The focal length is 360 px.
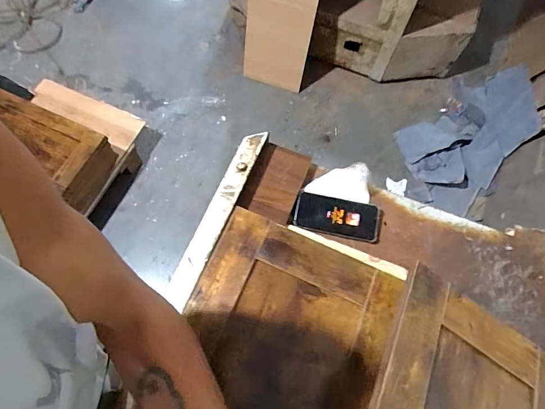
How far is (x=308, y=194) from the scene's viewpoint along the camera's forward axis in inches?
29.69

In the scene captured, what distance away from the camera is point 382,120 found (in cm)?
190.3

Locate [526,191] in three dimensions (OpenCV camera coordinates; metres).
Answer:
(1.076, -0.054, 1.533)

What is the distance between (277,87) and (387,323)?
1.588 meters

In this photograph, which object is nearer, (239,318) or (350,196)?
(239,318)

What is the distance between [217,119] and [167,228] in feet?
2.010

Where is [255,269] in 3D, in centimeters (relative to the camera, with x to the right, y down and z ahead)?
(-2.5, 9.8, 54.4)

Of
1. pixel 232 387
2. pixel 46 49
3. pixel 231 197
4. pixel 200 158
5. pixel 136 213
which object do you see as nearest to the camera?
pixel 232 387

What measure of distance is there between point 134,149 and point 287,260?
119.9 centimetres

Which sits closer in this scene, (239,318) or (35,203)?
(35,203)

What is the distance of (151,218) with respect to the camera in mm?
1560

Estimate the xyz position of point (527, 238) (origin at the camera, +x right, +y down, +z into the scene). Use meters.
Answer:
(0.531, 0.071, 0.752)

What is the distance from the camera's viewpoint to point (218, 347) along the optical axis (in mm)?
496

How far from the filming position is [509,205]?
5.150 feet

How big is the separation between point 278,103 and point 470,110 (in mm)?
1005

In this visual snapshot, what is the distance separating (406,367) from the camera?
44.3 centimetres

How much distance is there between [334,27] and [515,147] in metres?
1.065

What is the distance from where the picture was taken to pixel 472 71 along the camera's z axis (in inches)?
78.70

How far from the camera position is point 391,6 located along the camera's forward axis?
1592mm

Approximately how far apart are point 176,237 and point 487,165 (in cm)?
148.6

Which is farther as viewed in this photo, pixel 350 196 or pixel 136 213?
pixel 136 213

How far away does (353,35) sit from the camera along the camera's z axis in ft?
5.675

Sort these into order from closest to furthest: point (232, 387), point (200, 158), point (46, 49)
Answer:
point (232, 387)
point (200, 158)
point (46, 49)
